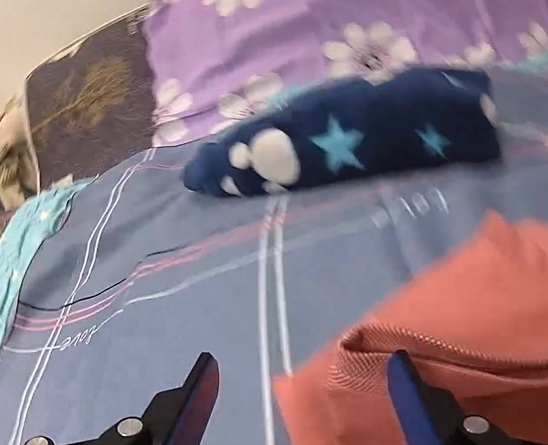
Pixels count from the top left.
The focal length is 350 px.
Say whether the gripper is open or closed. It is open.
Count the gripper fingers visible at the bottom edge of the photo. Two gripper fingers are visible.
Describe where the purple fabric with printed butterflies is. The purple fabric is at the top of the view, but it is printed with white flowers, not butterflies.
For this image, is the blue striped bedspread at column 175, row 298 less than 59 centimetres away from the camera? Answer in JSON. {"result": true}
